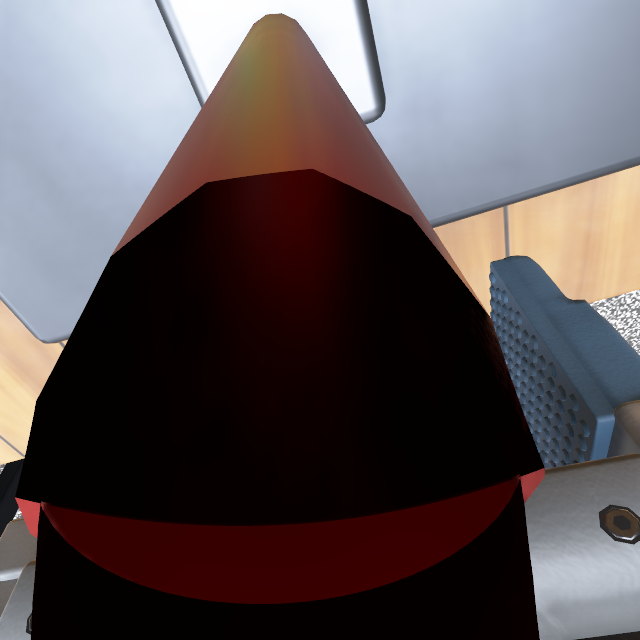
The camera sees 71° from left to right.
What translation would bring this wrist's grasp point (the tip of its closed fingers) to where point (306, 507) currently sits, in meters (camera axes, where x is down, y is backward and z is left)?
(0.002, 0.103, 0.003)

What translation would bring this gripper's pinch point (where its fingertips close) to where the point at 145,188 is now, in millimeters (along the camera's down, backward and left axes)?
(-63, -48, 72)

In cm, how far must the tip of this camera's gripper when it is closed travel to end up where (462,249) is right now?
15.4

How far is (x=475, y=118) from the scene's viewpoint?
173 millimetres

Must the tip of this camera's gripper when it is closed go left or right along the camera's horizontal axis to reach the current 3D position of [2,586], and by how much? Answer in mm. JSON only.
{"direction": "left", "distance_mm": 57}

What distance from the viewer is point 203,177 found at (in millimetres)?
20

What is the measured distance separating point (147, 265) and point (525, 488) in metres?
0.03

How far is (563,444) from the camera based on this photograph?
0.09 meters

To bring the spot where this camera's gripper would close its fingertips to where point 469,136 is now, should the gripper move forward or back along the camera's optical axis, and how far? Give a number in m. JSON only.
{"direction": "forward", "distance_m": 0.046}

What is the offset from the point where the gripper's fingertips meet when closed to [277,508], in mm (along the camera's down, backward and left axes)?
(2, 103, 5)

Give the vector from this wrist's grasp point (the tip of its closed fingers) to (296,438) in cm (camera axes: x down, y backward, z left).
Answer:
(-0.1, 9.9, 0.4)

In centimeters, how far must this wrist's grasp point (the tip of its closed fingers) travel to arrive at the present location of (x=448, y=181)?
10.2

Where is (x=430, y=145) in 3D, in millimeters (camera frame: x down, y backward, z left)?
(-70, -177, -44)

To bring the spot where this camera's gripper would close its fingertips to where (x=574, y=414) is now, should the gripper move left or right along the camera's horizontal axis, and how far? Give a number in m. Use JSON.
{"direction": "right", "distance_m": 0.045}

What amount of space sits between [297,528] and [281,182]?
6.4 centimetres

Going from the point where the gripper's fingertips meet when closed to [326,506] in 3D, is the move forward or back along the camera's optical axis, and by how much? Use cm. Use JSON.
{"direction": "back", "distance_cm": 10.3}

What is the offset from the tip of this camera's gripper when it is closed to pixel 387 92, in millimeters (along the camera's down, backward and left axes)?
(-94, -34, -23)

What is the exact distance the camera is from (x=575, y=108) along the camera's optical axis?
0.569ft

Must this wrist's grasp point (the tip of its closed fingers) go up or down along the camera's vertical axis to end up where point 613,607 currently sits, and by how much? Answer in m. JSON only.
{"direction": "down", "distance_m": 0.021}

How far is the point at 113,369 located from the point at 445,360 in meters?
0.02
